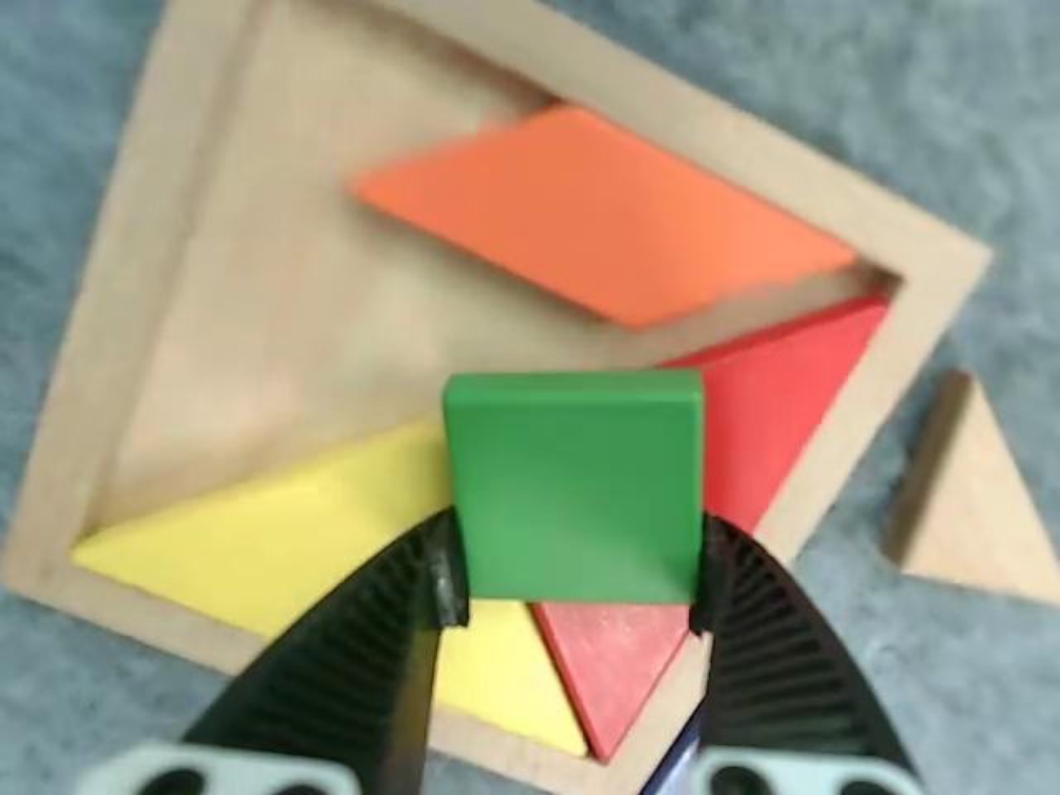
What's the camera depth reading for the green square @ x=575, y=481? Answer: 104 mm
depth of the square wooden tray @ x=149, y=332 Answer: 119 mm
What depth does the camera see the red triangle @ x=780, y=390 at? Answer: 115 mm
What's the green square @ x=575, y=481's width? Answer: 35 mm
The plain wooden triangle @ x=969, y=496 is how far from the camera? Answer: 121 mm
